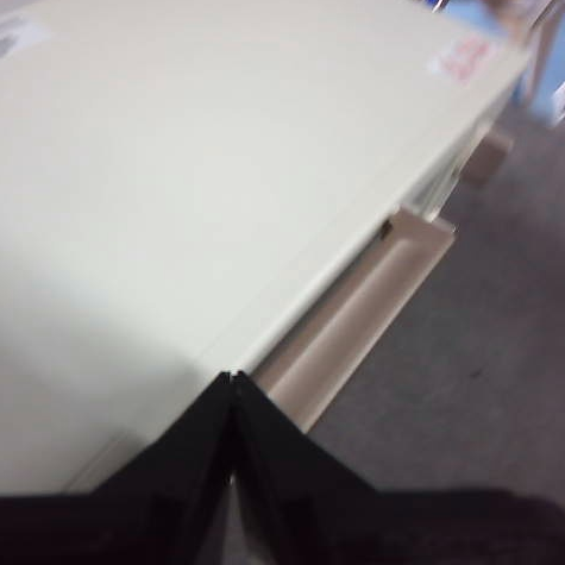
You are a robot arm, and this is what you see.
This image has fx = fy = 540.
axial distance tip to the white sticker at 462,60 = 189 millimeters
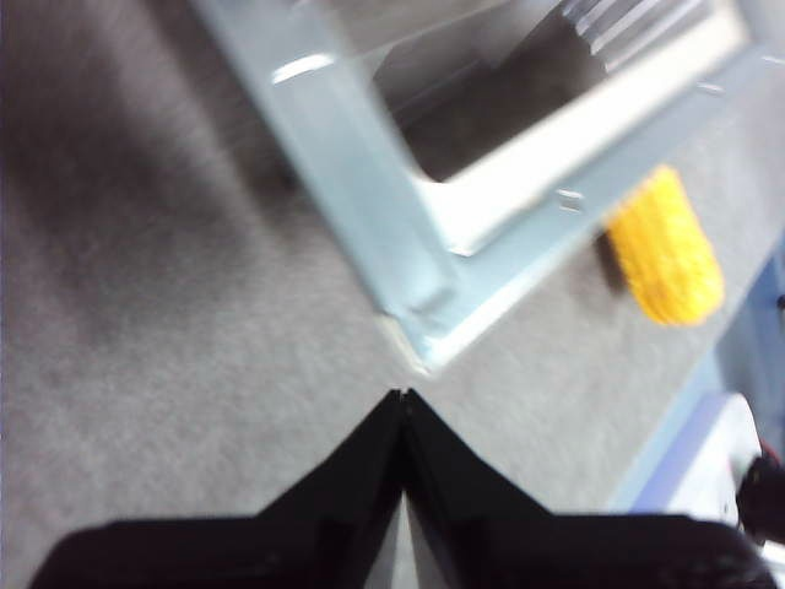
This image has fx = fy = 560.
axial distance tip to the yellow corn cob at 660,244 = 175 millimeters
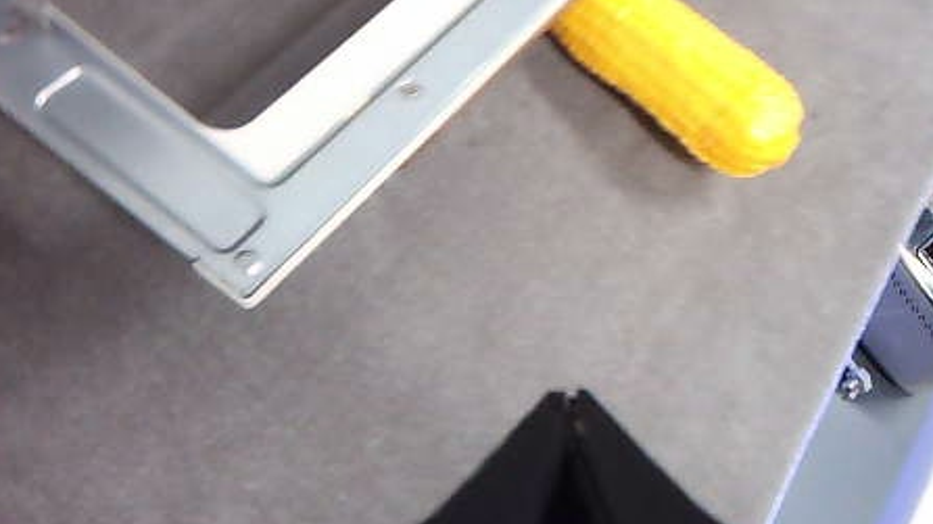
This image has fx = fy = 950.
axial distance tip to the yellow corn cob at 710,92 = 265 millimeters
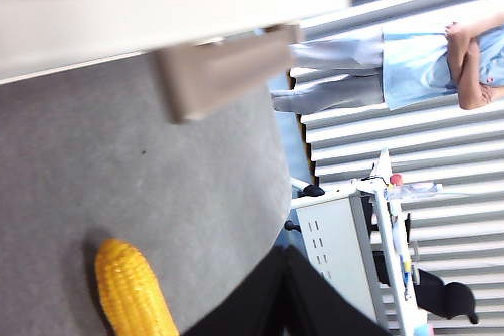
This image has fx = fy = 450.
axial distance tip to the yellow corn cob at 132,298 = 184 millimeters
